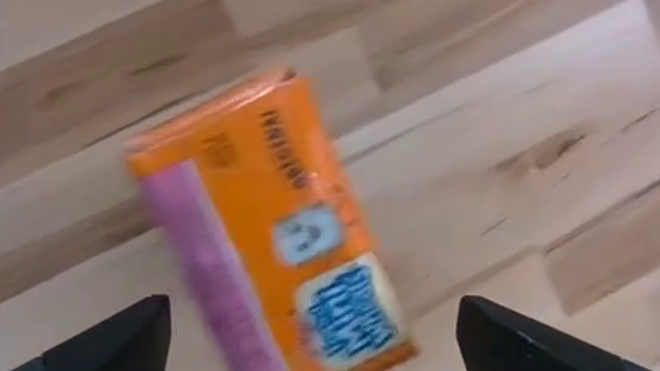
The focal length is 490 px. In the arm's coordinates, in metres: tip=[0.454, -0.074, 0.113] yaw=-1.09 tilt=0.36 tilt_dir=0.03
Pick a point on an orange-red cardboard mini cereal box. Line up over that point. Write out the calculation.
Orange-red cardboard mini cereal box: pixel (273, 246)
Where the gripper would land: (321, 319)
Gap right in the image ≈ -0.011 m
Gap up in the image ≈ 0.016 m
Image right, in the arm's axes = (cos(yaw), sin(yaw)) = (cos(-1.09), sin(-1.09)) = (0.462, -0.887)
Image up, in the arm's axes = (-sin(yaw), cos(yaw)) = (0.887, 0.462)
Move = gap right · image right + gap up · image up = -0.011 · (0.462, -0.887) + 0.016 · (0.887, 0.462) = (0.009, 0.017) m
Goal = tip + move = (0.454, -0.074) + (0.009, 0.017) = (0.463, -0.057) m
Distance to move = √(0.009² + 0.017²) = 0.019 m
Already lined up (within 0.02 m)? 0.019 < 0.02, so yes
